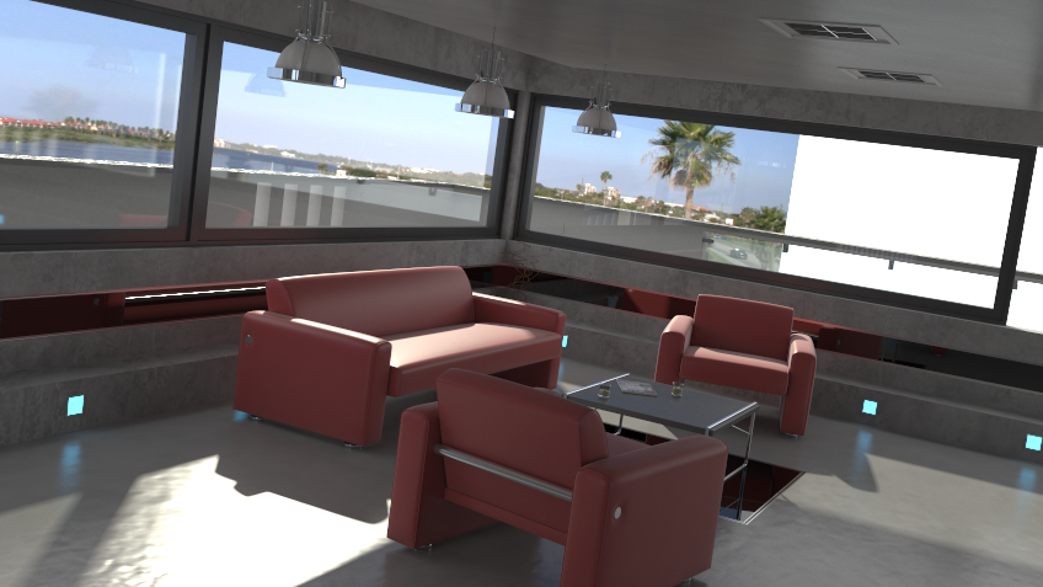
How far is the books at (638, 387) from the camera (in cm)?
723.3
